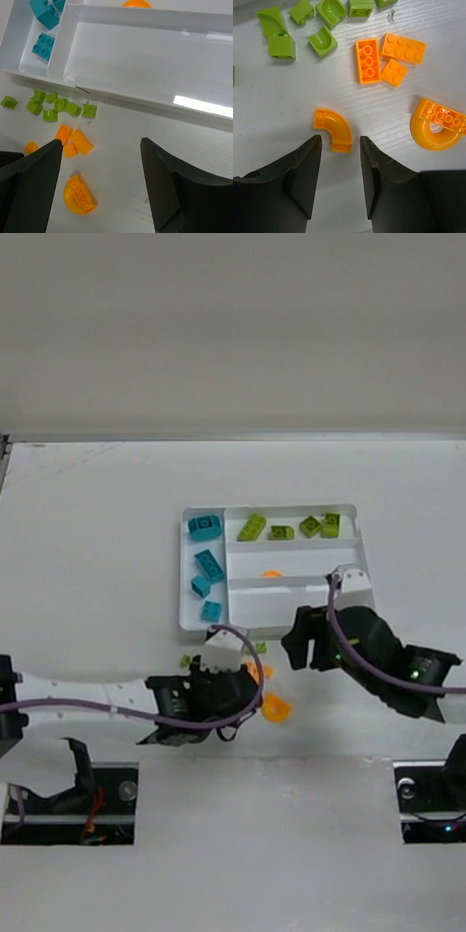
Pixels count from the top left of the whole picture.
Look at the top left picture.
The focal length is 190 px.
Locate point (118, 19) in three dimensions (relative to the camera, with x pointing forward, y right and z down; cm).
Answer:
(24.8, 0.3, -12.5)

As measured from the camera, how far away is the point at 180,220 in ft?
0.23

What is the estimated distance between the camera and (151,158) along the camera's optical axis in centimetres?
11.4

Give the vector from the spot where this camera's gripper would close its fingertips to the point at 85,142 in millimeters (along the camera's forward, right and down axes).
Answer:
(96, -28, 14)

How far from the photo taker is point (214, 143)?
0.699ft

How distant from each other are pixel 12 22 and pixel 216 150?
1.026ft

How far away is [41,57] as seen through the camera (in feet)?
0.94

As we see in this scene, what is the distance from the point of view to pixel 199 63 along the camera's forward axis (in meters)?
0.22

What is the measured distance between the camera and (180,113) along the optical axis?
0.23 metres

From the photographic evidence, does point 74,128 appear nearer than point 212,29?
No

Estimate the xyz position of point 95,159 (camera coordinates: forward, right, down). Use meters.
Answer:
(0.248, -0.027, 0.056)

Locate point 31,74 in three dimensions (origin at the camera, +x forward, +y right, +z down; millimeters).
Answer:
(236, -107, -52)

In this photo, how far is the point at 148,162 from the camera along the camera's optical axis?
12.2 centimetres

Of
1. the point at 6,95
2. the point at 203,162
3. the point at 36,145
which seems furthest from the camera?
the point at 6,95

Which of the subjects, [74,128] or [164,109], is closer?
[164,109]

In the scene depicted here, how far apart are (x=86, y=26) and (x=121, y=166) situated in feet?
0.64

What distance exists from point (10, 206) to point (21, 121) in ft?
0.79

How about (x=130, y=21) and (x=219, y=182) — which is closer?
(x=219, y=182)

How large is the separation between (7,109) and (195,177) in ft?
0.99

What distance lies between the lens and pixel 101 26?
0.857 ft

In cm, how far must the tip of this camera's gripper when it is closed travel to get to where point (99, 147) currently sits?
10.2

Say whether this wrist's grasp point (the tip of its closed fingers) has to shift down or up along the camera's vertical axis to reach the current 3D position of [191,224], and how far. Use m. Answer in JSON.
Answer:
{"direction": "down", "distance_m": 0.017}

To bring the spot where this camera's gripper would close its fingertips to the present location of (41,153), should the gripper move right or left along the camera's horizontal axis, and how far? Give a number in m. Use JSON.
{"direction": "left", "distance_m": 0.031}

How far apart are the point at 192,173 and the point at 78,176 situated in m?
0.19

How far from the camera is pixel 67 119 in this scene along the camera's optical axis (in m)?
0.27

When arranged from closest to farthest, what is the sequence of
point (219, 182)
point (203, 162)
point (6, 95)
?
point (219, 182) → point (203, 162) → point (6, 95)

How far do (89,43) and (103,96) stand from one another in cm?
7.7
